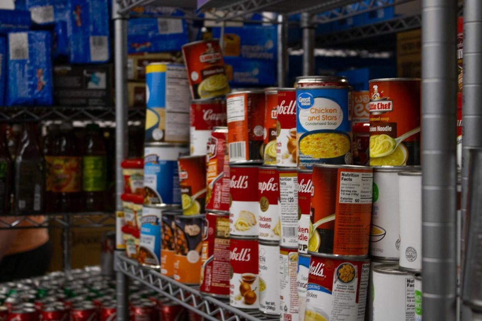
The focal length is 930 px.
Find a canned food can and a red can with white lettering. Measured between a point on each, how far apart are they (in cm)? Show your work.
Canned food can: pixel (410, 220), depth: about 99.4 cm
Red can with white lettering: pixel (286, 128), depth: about 116.4 cm
Difference across the image: about 16.2 cm
Depth difference = 116.4 - 99.4 = 17.0 cm
Straight-line distance = sqrt(difference across the image^2 + depth difference^2) = sqrt(16.2^2 + 17.0^2) = 23.5 cm
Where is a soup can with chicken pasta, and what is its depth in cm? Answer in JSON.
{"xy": [340, 209], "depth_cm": 105.6}
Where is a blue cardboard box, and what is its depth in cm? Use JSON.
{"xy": [29, 68], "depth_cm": 211.4}
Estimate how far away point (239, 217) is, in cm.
124.8
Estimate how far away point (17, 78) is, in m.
2.106
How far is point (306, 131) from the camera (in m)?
1.112
